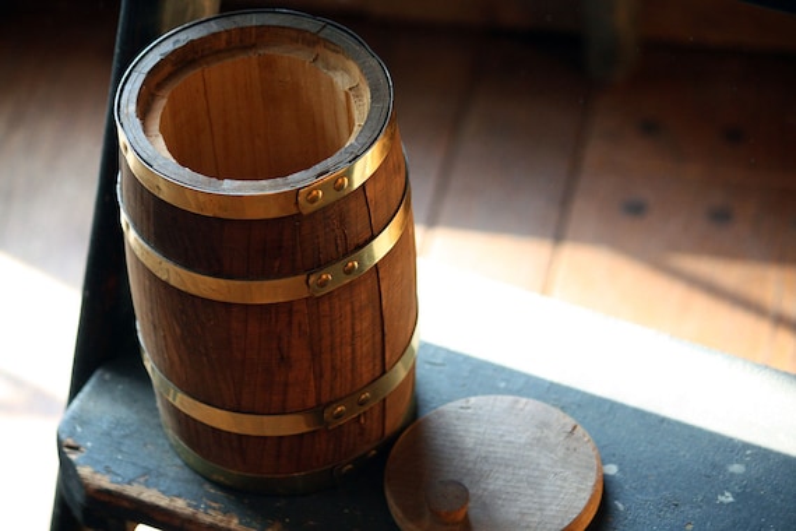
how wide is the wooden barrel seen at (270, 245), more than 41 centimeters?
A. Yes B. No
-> B
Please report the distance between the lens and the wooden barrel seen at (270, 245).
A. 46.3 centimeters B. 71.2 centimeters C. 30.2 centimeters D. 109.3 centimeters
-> D
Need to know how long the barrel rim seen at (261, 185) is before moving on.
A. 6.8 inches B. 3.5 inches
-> A
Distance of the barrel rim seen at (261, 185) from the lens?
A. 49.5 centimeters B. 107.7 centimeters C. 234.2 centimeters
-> B
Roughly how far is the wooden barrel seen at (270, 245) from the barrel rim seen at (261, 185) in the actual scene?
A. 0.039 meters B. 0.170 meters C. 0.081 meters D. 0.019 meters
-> A
